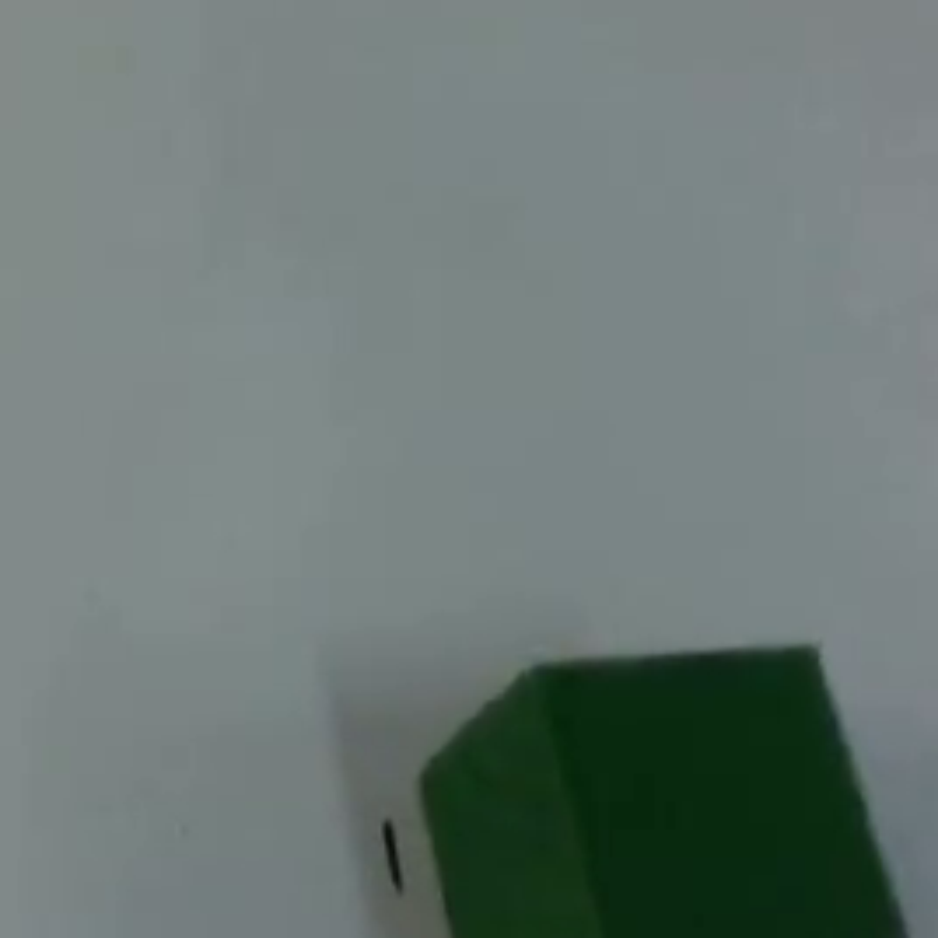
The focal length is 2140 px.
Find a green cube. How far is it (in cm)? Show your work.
Position in the image: (663, 845)
Edges: (438, 887), (862, 794)
Span in the image = √((862 - 438)² + (887 - 794)²) = 434 px
Real span ≈ 6.9 cm
Depth = focal length × real span / span in the image = 2140 × 6.9 / 434 = 34.0 cm
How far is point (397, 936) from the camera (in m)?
0.350
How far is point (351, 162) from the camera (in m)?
0.420
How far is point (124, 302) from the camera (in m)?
0.390
